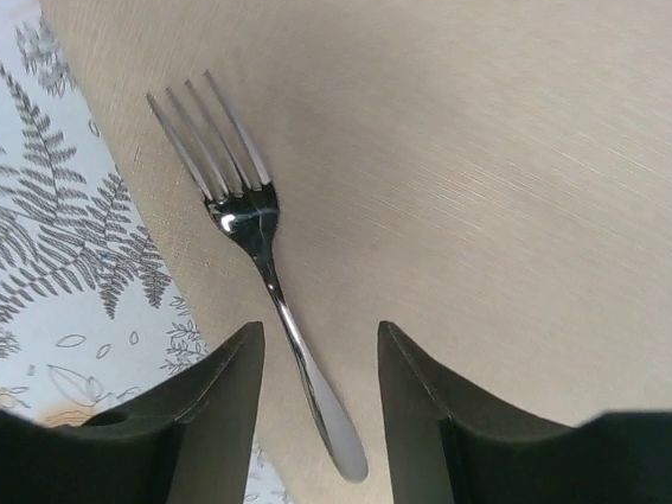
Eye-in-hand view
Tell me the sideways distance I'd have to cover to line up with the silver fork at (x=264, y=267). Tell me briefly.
21 mm to the left.

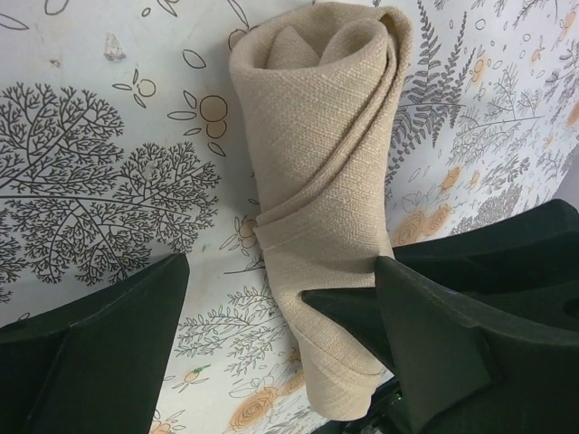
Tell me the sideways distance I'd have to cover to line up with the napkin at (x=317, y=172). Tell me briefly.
13 mm to the right.

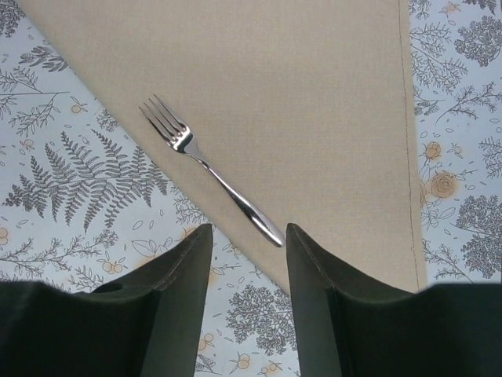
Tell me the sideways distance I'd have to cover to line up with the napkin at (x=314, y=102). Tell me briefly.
67 mm to the right.

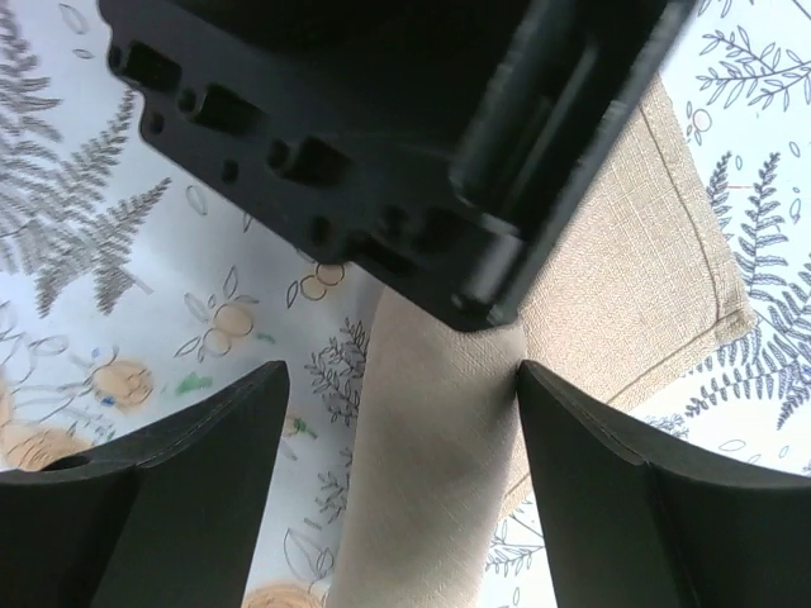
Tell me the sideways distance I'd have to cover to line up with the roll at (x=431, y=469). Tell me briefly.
9 mm to the right.

